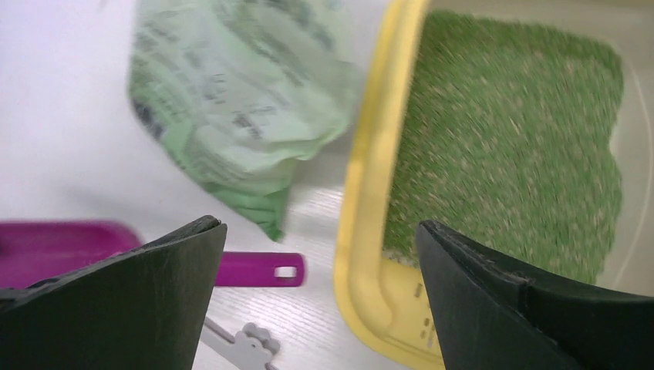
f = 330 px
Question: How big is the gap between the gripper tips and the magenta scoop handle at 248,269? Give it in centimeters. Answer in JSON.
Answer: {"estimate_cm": 10.8}

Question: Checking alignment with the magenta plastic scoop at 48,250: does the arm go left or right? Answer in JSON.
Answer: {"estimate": "left"}

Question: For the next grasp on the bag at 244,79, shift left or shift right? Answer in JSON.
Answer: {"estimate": "left"}

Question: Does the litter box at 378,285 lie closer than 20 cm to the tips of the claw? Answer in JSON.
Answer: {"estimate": true}

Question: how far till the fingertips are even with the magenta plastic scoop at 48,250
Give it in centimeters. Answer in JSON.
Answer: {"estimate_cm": 2.6}

